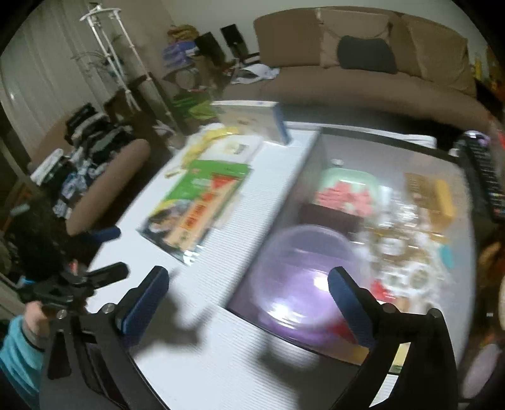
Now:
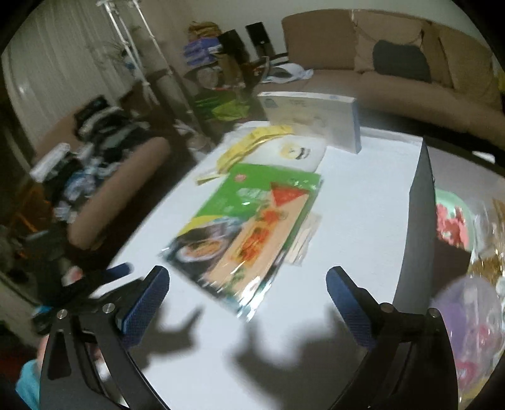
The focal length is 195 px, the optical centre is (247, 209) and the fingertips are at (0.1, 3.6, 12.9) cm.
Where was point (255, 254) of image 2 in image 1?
[194, 222]
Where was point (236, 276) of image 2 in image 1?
[182, 237]
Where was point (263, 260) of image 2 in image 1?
[199, 226]
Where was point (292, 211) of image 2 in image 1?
[222, 192]
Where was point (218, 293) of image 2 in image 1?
[171, 249]
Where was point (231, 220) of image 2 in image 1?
[185, 202]
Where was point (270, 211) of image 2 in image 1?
[208, 193]
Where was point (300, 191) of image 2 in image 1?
[230, 178]
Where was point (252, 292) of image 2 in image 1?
[191, 246]
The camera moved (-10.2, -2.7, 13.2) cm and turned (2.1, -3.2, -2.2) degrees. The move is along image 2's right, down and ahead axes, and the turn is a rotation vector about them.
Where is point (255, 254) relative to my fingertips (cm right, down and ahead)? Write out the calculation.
Match in image 1: (194, 222)
Lens distortion: small
Without the rotation = (194, 222) rotated by (-2.1, 3.2, 2.2) degrees = (205, 227)
Parallax in x = 205 − 255 = -50 px
Pixels from centre = 205 − 247 = -42 px
Depth = (focal length × move right − pixels from centre × move ahead) / parallax = (195 × (-10.2) − (-42) × 13.2) / (-50) = (-1989 − (-554.4)) / (-50) = -1434.6 / (-50) = 28.7 cm
Right of the camera = (x − centre x) × depth / focal length = (255 − 247) × 28.7 / 195 = 1.2 cm
Down from the camera = (y − centre y) × depth / focal length = (254 − 209) × 28.7 / 195 = 6.6 cm
From the fingertips = (right, down, depth) − fingertips = (1.2, 6.6, 28.7) − (0.1, 3.6, 12.9) = (1.1, 3.0, 15.8) cm
Between the fingers? no
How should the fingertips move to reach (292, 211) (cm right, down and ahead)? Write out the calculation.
Match in image 1: (222, 192)
Lens distortion: small
Without the rotation = (222, 192) rotated by (-2.1, 3.2, 2.2) degrees = (234, 199)
Parallax in x = 234 − 292 = -58 px
Pixels from centre = 234 − 247 = -13 px
Depth = (focal length × move right − pixels from centre × move ahead) / parallax = (195 × (-10.2) − (-13) × 13.2) / (-58) = (-1989 − (-171.6)) / (-58) = -1817.4 / (-58) = 31.3 cm
Right of the camera = (x − centre x) × depth / focal length = (292 − 247) × 31.3 / 195 = 7.2 cm
Down from the camera = (y − centre y) × depth / focal length = (211 − 209) × 31.3 / 195 = 0.3 cm
From the fingertips = (right, down, depth) − fingertips = (7.2, 0.3, 31.3) − (0.1, 3.6, 12.9) = (7.1, -3.3, 18.4) cm
Between the fingers? no
